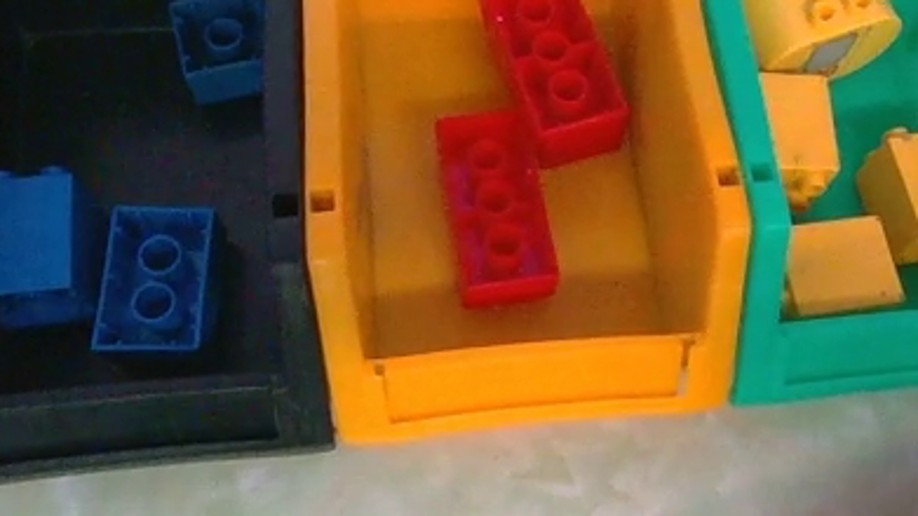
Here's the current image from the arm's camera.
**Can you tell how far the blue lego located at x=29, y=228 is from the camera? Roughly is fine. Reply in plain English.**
Approximately 28 centimeters.

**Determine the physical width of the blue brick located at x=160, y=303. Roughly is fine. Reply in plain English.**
Maybe 3 centimeters.

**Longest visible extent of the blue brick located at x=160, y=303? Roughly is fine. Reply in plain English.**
5 centimeters end to end.

